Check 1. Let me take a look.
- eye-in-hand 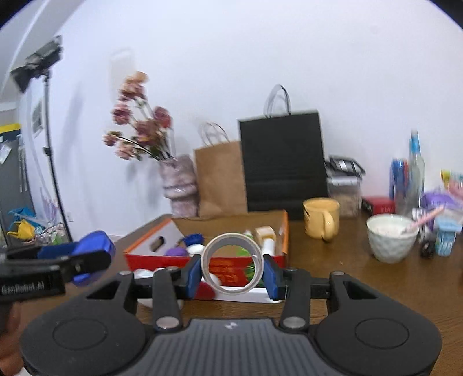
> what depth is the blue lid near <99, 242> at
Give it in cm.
18.5 centimetres.
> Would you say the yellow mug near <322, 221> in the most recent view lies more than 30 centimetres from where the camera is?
Yes.
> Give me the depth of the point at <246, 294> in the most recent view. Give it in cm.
32.3 centimetres.
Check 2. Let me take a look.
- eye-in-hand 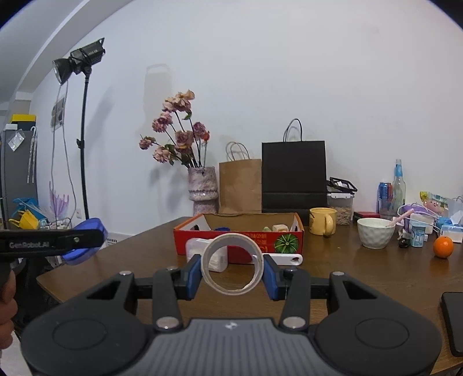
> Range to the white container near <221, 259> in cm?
44.9 centimetres.
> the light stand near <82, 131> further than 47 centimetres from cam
Yes.
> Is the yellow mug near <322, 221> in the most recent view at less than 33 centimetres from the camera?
No.
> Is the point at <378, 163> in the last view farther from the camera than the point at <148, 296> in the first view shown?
Yes.
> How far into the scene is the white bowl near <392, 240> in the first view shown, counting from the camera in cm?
30.9 centimetres.
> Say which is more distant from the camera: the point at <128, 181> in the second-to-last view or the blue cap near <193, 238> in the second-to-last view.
The point at <128, 181> in the second-to-last view.
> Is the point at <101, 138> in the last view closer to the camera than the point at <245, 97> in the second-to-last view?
No.
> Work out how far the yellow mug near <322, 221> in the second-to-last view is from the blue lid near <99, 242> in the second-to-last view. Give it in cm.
46.0 centimetres.
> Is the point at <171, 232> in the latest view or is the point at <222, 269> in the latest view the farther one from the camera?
The point at <171, 232> in the latest view.
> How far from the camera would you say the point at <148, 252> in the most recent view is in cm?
57.7 centimetres.
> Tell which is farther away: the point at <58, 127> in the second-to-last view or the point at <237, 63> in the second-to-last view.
The point at <58, 127> in the second-to-last view.
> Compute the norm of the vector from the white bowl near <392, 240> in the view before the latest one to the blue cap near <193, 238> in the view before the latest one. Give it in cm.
47.4 centimetres.
